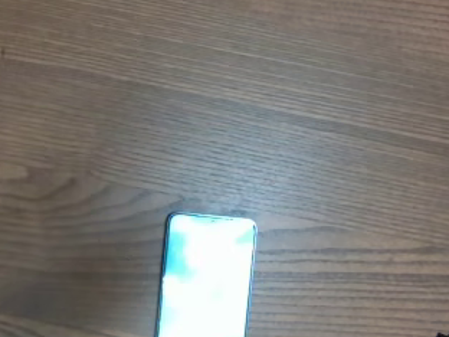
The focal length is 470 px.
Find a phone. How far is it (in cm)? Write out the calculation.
Location: (209, 246)
Edges: (159, 306), (248, 315)
Span in pixels = sqrt((248 - 159)**2 + (315 - 306)**2) = 89 px
Real span ~ 7.5 cm
Depth = focal length * real span / span in pixels = 470 * 7.5 / 89 = 39.6 cm
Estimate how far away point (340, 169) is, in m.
0.41
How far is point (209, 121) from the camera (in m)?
0.41
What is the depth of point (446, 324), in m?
0.42
